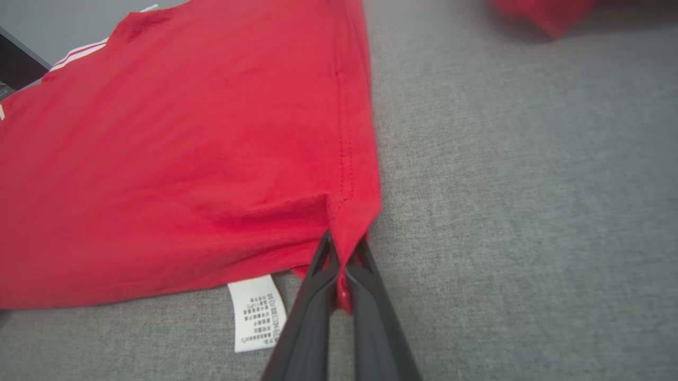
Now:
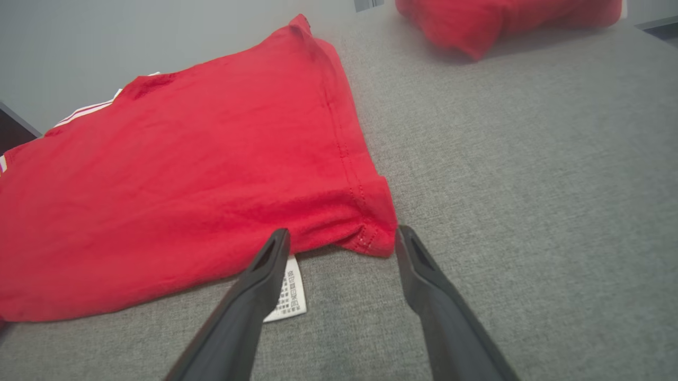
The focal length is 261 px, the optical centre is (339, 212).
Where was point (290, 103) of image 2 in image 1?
[291, 78]
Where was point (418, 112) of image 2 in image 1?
[453, 118]
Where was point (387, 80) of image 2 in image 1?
[422, 55]
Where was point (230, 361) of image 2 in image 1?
on the gripper
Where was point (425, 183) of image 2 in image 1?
[440, 234]
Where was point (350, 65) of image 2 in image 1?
[377, 23]
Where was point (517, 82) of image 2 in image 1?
[604, 89]
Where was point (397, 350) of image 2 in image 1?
out of view
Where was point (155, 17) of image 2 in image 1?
out of view
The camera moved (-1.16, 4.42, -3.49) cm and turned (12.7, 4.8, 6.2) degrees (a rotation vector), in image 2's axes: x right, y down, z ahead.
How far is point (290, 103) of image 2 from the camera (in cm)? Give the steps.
Match in image 1: (291, 78)
Lens distortion: small
Corrected for the turn = (291, 78) rotated by (-12.7, -4.8, -6.2) degrees = (262, 149)
Parallax in y = 149 - 103 = 46 px
Pixels from centre = 149 - 212 = -63 px
Depth = (focal length * move down - pixels from centre * move ahead) / parallax = (261 * 4.42 - (-63) * (-3.49)) / 46 = (1153.62 - 219.87) / 46 = 933.75 / 46 = 20.3 cm
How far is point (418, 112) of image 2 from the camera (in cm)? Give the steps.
Match in image 1: (453, 118)
Lens distortion: small
Corrected for the turn = (453, 118) rotated by (-12.7, -4.8, -6.2) degrees = (416, 172)
Parallax in y = 172 - 112 = 60 px
Pixels from centre = 172 - 212 = -40 px
Depth = (focal length * move down - pixels from centre * move ahead) / parallax = (261 * 4.42 - (-40) * (-3.49)) / 60 = (1153.62 - 139.6) / 60 = 1014.02 / 60 = 16.9 cm
